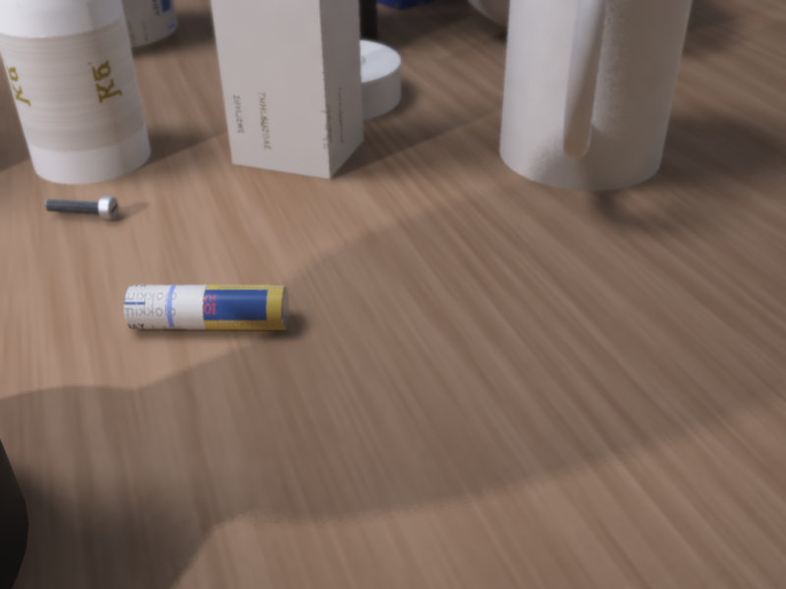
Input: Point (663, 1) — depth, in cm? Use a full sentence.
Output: The z-distance from the camera to point (663, 1) is 30cm.
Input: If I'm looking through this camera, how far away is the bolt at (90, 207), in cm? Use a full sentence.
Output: Looking through the camera, the bolt at (90, 207) is about 32cm away.
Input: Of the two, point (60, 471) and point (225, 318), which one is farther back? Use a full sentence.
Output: Seen from the camera, of point (60, 471) and point (225, 318) the further one is point (225, 318).
